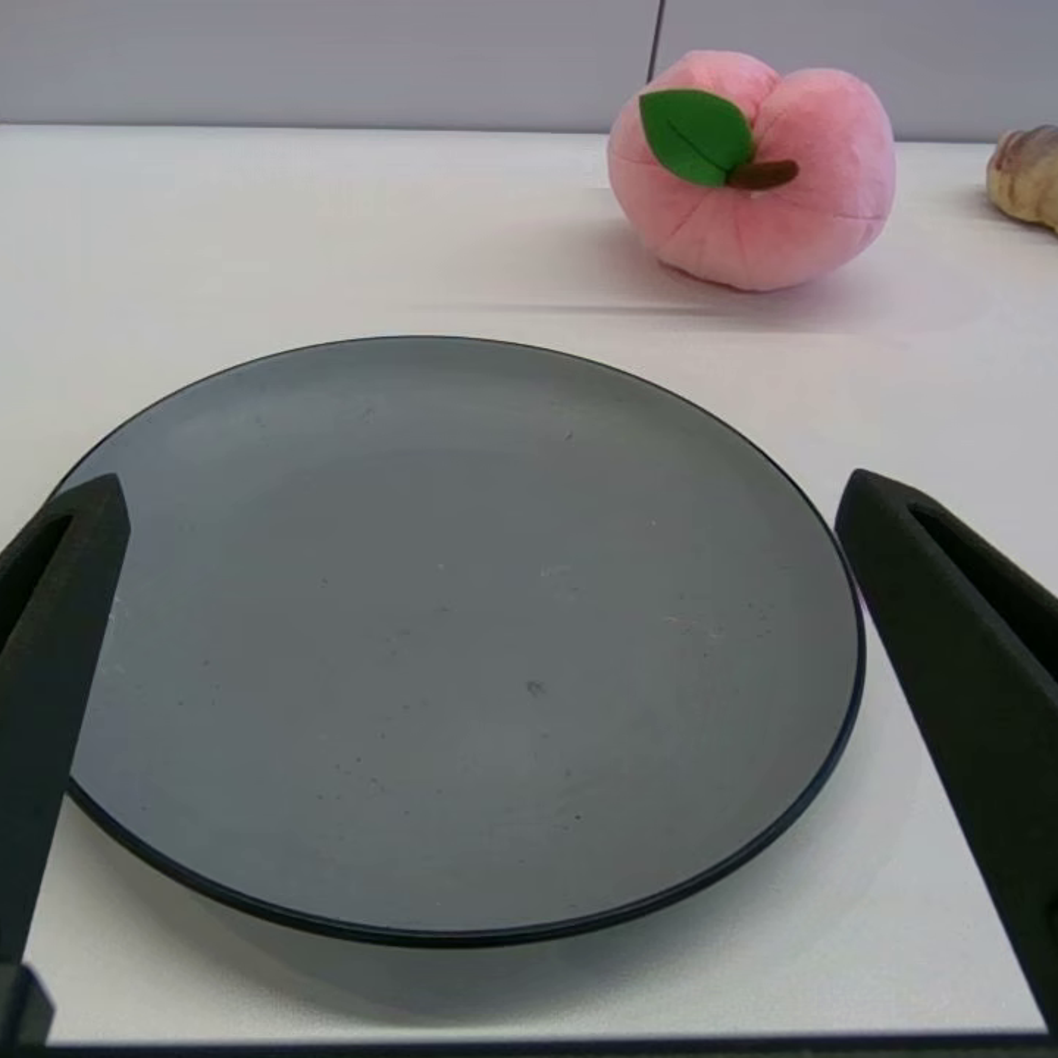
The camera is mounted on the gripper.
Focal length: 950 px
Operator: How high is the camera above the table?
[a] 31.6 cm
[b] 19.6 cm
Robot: b
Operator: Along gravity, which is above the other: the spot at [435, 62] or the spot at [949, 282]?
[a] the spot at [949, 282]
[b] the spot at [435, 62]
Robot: b
